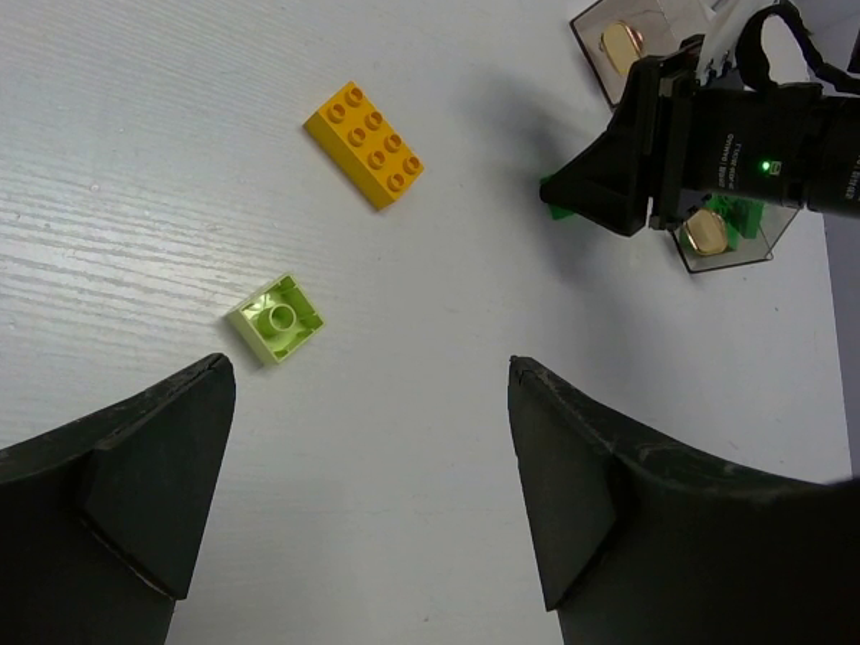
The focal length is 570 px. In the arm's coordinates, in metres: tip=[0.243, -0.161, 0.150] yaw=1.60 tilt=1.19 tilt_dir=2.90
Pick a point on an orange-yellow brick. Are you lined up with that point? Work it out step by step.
Orange-yellow brick: pixel (350, 130)
Going straight down, the gripper lands at: (212, 395)
Offset right in the picture ≈ 0.054 m
Offset up in the picture ≈ 0.139 m
Picture right, in the arm's axes = (cos(yaw), sin(yaw)) = (cos(1.60), sin(1.60)) = (-0.029, 1.000)
Picture up, in the arm's axes = (-sin(yaw), cos(yaw)) = (-1.000, -0.029)
Move = offset right × picture right + offset up × picture up = 0.054 × (-0.029, 1.000) + 0.139 × (-1.000, -0.029) = (-0.141, 0.050) m
Target = tip + move = (0.243, -0.161) + (-0.141, 0.050) = (0.102, -0.111) m
Length of the move = √((-0.141)² + 0.050²) = 0.150 m
Lined up (within 0.02 m)? 0.150 ≥ 0.02, so no
